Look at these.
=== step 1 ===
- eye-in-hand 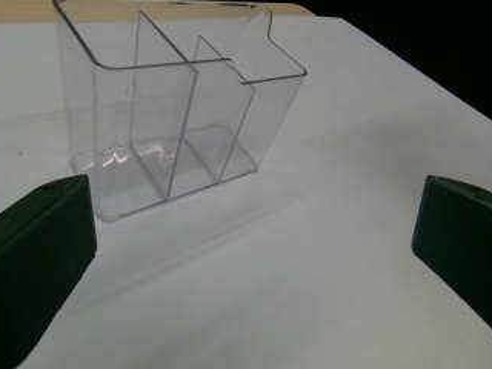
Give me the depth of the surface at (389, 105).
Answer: Looks like 0.412 m.
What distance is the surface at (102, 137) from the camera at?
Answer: Looks like 0.144 m.
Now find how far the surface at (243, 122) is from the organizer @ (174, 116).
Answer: Somewhere around 0.051 m.
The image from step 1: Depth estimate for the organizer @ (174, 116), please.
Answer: Maybe 0.159 m.
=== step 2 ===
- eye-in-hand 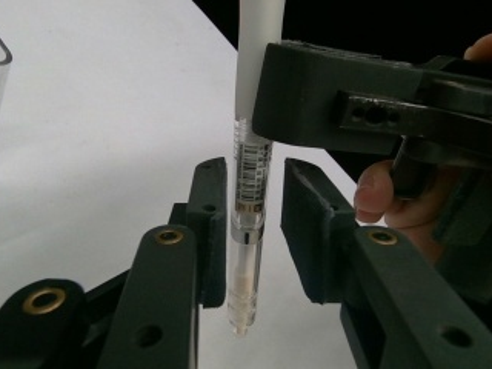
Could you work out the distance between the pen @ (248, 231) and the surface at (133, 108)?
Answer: They're about 0.229 m apart.
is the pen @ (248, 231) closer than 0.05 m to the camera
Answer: No.
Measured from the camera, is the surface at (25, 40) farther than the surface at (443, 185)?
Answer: Yes.
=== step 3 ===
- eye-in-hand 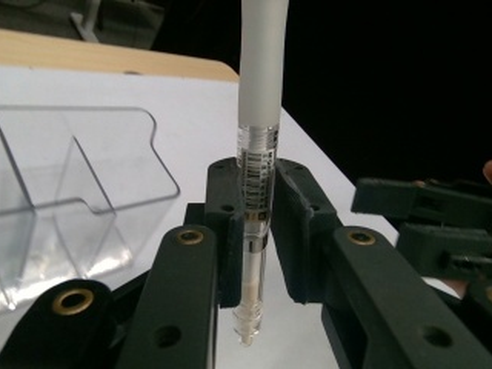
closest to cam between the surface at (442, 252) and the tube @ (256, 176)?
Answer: Should be the tube @ (256, 176).
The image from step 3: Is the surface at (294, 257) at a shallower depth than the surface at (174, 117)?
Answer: Yes.
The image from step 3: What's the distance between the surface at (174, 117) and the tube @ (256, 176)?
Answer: Close to 0.327 m.
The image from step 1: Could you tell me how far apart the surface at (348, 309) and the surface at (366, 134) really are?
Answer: Best guess: 0.203 m.
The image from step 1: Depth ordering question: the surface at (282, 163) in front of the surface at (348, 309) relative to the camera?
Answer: No.
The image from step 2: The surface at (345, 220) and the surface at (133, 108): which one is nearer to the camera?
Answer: Should be the surface at (345, 220).
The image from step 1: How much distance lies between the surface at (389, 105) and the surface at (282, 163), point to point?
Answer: Around 0.215 m.
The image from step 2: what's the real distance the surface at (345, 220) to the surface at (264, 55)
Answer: Around 0.046 m, point to point.
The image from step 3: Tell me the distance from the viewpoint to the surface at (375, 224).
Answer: Its depth is about 0.490 m.
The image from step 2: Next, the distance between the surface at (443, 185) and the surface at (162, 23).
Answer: About 0.384 m.
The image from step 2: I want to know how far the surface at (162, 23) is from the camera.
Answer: About 0.412 m.
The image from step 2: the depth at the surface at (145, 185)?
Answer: Close to 0.247 m.
